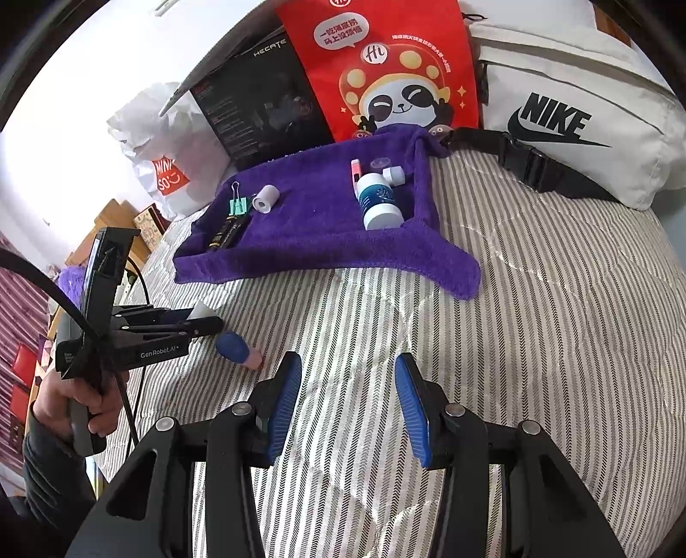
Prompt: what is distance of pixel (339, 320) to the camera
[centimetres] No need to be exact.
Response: roughly 22 cm

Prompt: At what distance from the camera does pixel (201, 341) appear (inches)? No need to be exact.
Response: roughly 10 in

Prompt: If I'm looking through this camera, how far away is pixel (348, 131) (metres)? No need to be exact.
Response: roughly 0.35 m

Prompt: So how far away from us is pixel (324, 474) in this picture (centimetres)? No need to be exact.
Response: roughly 15 cm

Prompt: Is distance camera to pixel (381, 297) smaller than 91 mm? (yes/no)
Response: no

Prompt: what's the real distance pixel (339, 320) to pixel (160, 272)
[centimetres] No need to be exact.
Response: roughly 40 cm

